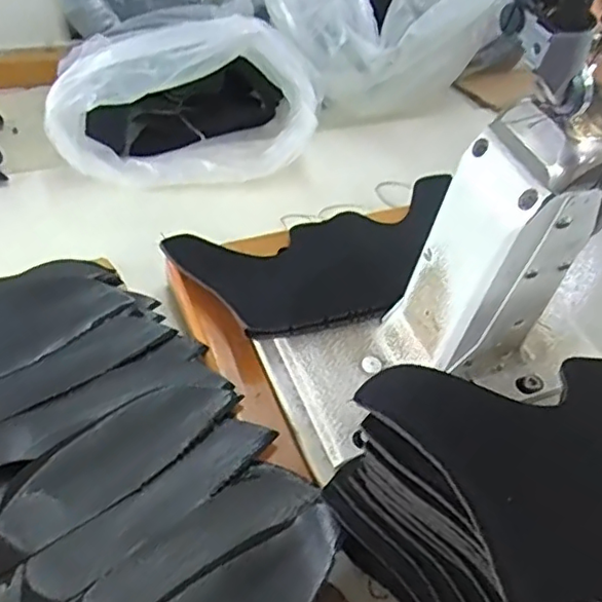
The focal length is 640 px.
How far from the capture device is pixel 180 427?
34.8 centimetres

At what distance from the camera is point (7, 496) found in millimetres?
311

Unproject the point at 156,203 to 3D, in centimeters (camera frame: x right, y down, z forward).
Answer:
(-11.9, -8.0, 52.1)

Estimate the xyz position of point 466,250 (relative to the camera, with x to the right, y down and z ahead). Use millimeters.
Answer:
(82, -25, 315)

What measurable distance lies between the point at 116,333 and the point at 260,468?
12.9cm

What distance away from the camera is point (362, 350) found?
0.388 m

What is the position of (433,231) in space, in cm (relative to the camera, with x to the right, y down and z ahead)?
(7.0, -3.7, 33.6)

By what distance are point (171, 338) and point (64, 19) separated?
50.4cm

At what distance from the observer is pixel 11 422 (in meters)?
0.341

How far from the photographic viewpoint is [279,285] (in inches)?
16.89

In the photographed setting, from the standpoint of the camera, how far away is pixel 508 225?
28.6 cm

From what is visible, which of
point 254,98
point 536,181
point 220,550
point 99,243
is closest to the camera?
point 536,181

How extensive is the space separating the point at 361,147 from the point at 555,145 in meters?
0.356

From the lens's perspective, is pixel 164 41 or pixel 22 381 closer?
pixel 22 381

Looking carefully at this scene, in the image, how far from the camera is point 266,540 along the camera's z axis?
1.002ft

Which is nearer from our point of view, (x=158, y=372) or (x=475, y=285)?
(x=475, y=285)

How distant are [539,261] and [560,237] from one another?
0.048 feet

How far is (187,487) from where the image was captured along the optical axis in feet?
1.062

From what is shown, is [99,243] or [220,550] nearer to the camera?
[220,550]

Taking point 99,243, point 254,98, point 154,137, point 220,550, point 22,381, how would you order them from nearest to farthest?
point 220,550, point 22,381, point 99,243, point 154,137, point 254,98

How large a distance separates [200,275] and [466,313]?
6.67 inches

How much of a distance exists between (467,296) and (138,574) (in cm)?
20.7

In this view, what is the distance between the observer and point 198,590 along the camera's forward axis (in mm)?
291
